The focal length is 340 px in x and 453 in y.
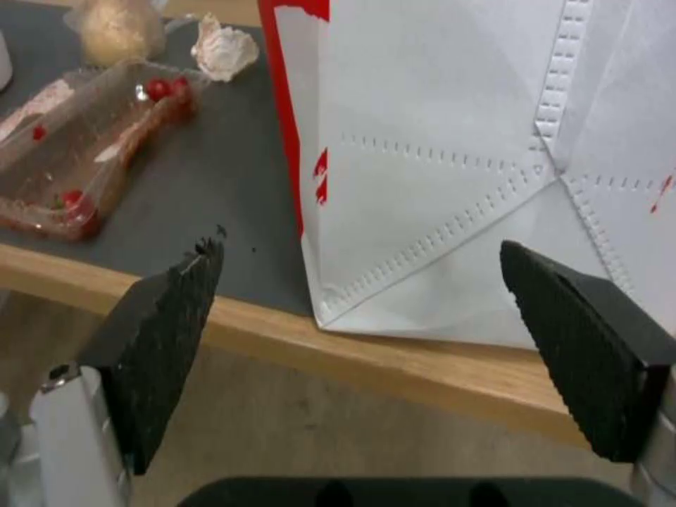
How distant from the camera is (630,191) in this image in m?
0.147

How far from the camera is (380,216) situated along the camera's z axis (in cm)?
17.8

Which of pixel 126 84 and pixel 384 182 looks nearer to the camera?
pixel 384 182

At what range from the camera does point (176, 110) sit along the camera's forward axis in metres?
0.342

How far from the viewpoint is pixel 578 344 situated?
8.9cm

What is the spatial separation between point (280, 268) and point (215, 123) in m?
0.175

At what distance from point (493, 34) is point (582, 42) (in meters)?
0.032

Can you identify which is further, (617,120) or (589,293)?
(617,120)

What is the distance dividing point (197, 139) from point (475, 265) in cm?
27.9

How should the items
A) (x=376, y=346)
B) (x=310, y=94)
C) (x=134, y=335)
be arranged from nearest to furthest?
(x=134, y=335)
(x=310, y=94)
(x=376, y=346)

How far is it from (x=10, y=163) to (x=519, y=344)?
1.273ft

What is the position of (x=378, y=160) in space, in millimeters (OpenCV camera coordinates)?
(18, -33, 163)

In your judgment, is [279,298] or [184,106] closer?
[279,298]

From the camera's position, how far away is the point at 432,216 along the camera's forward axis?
0.554 ft

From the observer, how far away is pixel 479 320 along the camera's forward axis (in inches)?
7.54

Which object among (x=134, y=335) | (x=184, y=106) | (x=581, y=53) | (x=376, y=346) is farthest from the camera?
(x=184, y=106)

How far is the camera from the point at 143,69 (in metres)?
0.376

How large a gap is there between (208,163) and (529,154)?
0.870 feet

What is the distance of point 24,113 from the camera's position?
0.329 metres

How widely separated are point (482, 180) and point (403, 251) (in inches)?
1.91

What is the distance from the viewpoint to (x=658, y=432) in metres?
0.072

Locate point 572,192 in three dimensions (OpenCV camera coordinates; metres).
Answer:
(0.103, -0.020, 0.150)

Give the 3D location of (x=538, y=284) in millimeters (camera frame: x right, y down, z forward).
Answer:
(62, 7, 106)
